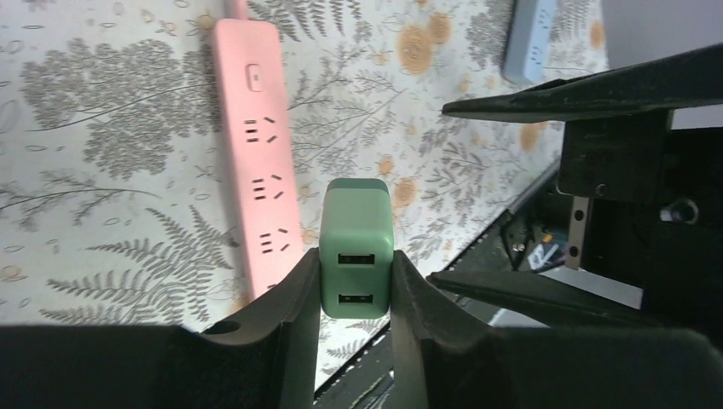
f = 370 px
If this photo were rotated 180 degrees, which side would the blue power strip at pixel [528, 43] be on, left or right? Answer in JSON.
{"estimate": "left"}

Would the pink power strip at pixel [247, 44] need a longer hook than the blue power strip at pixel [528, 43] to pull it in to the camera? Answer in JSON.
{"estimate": "no"}

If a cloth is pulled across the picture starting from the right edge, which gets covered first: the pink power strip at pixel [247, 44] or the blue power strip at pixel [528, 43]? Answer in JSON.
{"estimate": "the blue power strip"}

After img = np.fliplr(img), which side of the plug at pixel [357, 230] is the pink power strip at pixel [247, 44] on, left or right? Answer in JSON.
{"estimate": "right"}

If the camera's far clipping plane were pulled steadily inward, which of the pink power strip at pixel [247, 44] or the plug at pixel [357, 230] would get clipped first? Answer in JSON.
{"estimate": "the pink power strip"}

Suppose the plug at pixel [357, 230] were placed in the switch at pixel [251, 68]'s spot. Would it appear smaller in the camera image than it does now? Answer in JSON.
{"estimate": "yes"}

